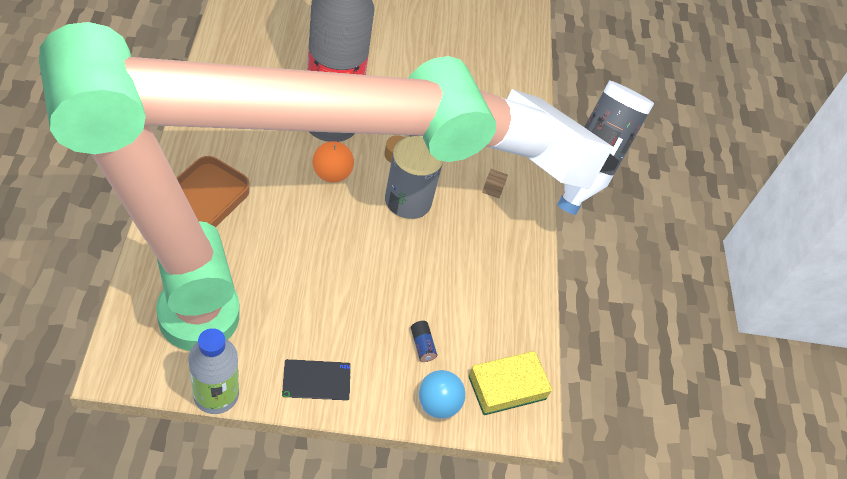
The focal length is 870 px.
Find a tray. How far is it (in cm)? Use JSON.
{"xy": [213, 189], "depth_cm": 127.8}
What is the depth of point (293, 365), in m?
1.132
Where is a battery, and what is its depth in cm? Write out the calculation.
Pixel: (423, 341)
Edges: (418, 321), (429, 361)
Span in the image = √((429 − 418)² + (361 − 321)²) = 41 px
True span ≈ 5.5 cm
Depth = focal length × true span / span in the image = 870 × 5.5 / 41 = 116.7 cm
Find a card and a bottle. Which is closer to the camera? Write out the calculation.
Card: at (316, 380), depth ≈ 112.5 cm
Bottle: at (214, 372), depth ≈ 99.9 cm
Comparison: 99.9 < 112.5
Closer: bottle
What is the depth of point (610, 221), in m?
2.319
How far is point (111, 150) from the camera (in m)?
0.792
